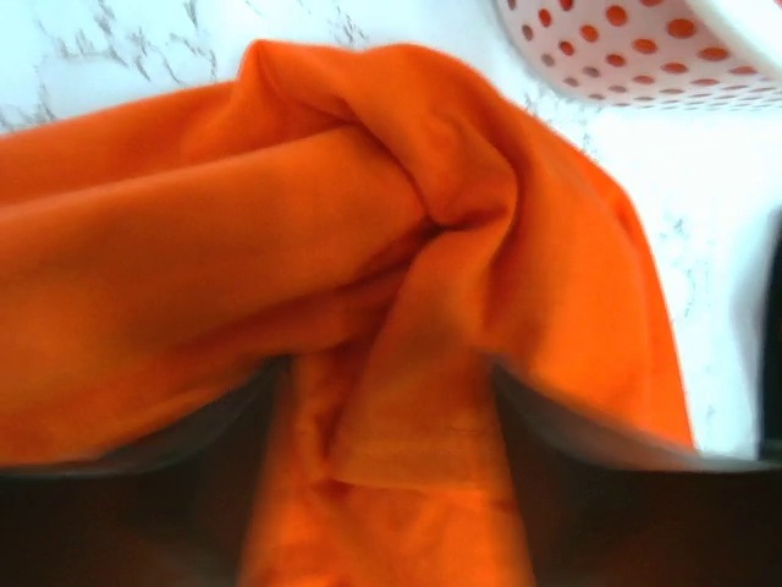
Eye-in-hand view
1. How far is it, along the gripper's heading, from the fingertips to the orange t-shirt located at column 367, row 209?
~0.020 m.
